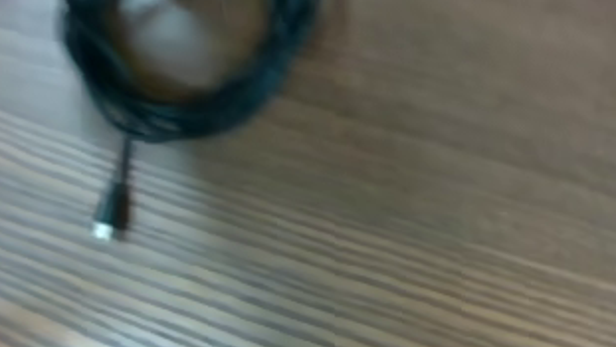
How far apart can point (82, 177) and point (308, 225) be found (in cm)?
12.1

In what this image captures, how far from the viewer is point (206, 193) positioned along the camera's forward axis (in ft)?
1.017

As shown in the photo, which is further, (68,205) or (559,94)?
(68,205)

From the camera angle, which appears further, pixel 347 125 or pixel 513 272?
pixel 347 125

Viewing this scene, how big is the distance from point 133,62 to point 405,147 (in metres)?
0.140

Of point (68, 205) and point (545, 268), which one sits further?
point (68, 205)

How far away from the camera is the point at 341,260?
0.290m

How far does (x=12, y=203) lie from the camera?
34.0 centimetres

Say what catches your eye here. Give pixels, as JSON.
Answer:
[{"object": "cables", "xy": [187, 14]}]

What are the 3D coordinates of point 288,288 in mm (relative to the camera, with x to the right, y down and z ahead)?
(-9, 54, 296)

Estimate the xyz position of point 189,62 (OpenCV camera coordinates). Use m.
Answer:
(-0.056, -0.052, 0.316)

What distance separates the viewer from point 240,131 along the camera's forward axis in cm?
30.7

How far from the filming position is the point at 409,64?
287 millimetres

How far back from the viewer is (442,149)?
0.920 feet

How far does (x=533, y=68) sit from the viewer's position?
272 mm

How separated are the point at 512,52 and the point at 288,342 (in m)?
0.162

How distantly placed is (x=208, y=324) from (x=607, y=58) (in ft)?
0.696

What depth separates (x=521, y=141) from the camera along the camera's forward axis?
272 mm
